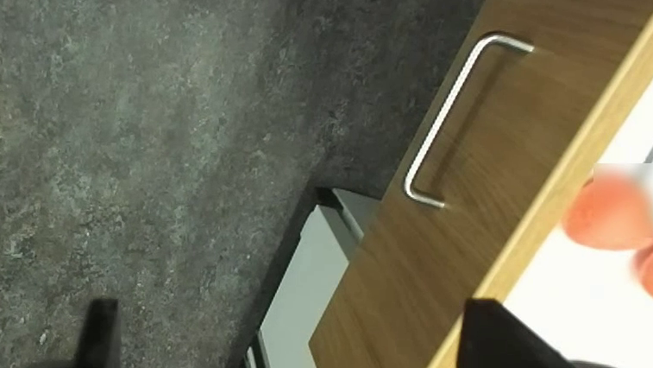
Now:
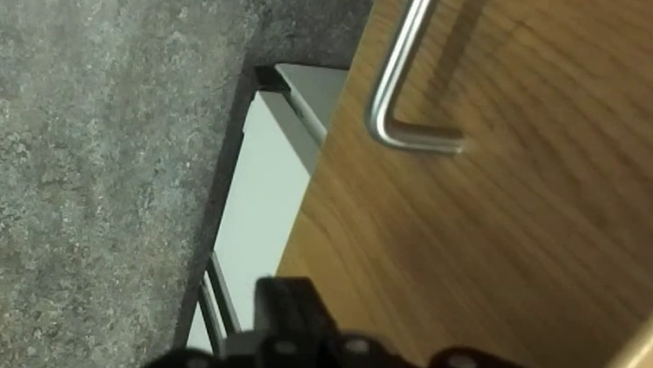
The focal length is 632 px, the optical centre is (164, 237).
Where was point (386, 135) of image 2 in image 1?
[410, 192]
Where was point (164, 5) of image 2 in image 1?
[253, 129]
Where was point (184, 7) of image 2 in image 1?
[268, 133]
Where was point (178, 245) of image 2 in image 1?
[226, 325]
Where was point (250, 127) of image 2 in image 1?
[306, 233]
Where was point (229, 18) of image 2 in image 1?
[302, 147]
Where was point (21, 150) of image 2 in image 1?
[117, 220]
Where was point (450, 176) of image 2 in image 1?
[436, 214]
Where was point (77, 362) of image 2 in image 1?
out of view
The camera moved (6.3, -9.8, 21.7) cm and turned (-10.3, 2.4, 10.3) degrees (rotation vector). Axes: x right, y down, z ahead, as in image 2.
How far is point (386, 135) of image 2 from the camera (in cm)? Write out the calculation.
Same point in image 1: (410, 192)
Lens distortion: small
With the camera's turn undone = (410, 192) rotated by (10.3, -2.4, -10.3) degrees = (366, 35)
Parallax in y = 35 - 135 = -100 px
Pixels from centre = 35 - 237 = -202 px
Depth = (focal length * move down - pixels from centre * move ahead) / parallax = (632 * (-9.8) - (-202) * 21.7) / (-100) = (-6193.6 - (-4383.4)) / (-100) = -1810.2 / (-100) = 18.1 cm
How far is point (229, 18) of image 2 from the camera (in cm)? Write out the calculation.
Same point in image 1: (302, 147)
Lens distortion: small
With the camera's turn undone = (302, 147) rotated by (10.3, -2.4, -10.3) degrees = (251, 6)
Parallax in x = 251 - 229 = 22 px
Pixels from centre = 251 - 164 = 87 px
Depth = (focal length * move right - pixels from centre * move ahead) / parallax = (632 * 6.3 - 87 * 21.7) / 22 = (3981.6 - 1887.9) / 22 = 2093.7 / 22 = 95.2 cm
